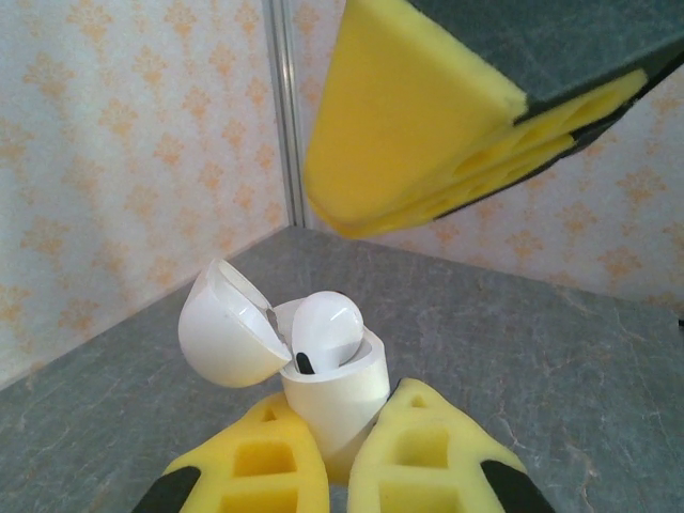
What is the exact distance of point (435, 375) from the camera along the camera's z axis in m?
0.504

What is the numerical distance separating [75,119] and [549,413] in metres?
0.678

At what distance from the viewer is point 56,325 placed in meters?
0.578

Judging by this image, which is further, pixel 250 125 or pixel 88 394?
pixel 250 125

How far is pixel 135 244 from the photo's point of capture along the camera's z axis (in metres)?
0.657

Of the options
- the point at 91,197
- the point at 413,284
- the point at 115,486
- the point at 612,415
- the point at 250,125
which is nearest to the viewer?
the point at 115,486

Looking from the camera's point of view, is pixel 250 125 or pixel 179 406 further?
pixel 250 125

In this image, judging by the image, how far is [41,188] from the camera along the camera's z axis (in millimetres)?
533

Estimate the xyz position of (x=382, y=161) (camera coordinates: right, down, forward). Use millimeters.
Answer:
(8, -16, 72)

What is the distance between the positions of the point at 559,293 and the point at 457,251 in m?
0.201

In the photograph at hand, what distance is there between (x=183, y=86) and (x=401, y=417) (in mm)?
718

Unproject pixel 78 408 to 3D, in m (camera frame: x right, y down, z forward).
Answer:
(-0.302, 0.177, 0.487)

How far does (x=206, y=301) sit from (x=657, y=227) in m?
0.721

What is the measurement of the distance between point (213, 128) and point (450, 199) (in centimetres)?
71.6

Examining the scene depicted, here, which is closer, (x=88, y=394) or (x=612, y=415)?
(x=612, y=415)

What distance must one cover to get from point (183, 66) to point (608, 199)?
687 mm

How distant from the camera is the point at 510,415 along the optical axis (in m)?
0.446

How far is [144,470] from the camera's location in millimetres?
410

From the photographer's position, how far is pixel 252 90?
0.794m

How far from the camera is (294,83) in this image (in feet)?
2.736

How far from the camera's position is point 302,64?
814 mm

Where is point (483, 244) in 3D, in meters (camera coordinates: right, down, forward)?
(0.266, -0.024, 0.760)

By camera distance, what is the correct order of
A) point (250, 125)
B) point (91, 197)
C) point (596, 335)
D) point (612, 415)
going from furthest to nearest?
point (250, 125) → point (91, 197) → point (596, 335) → point (612, 415)
